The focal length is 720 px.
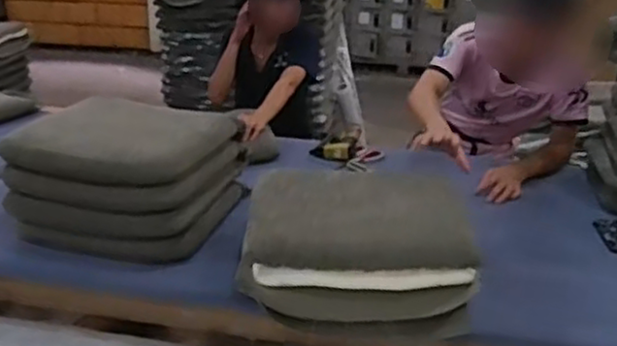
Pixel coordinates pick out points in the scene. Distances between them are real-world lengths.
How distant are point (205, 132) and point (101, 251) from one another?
1.197 feet

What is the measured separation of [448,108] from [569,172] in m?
0.41

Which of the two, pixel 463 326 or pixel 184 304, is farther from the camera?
pixel 184 304

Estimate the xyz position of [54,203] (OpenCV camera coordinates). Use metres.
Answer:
(-0.577, 0.068, 1.633)

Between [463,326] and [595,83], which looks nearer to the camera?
[463,326]

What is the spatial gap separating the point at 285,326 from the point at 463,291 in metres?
0.34

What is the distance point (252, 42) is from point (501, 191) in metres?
1.13

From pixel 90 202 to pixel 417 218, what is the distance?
747 millimetres

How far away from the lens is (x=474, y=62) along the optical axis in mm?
2130

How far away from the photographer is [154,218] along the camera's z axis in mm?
1609

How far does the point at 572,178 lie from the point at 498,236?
0.37 m

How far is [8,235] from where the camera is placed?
1672mm

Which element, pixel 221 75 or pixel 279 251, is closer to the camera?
pixel 279 251

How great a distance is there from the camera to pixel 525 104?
7.134 feet

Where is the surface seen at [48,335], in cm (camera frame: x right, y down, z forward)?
(-57.3, 35.9, 158.2)

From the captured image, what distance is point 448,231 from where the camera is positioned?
134.9 centimetres

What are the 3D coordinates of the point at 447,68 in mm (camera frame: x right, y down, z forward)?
(392, -295, 2010)

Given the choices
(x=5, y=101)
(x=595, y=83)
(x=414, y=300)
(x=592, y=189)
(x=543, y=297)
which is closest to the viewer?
(x=414, y=300)

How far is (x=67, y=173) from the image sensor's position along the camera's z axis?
1.61m

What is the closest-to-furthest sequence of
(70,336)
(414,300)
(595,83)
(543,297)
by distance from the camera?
(414,300) < (70,336) < (543,297) < (595,83)

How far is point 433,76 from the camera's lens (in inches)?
78.99

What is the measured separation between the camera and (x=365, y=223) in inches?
54.43

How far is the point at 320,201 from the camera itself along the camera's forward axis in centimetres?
145.6
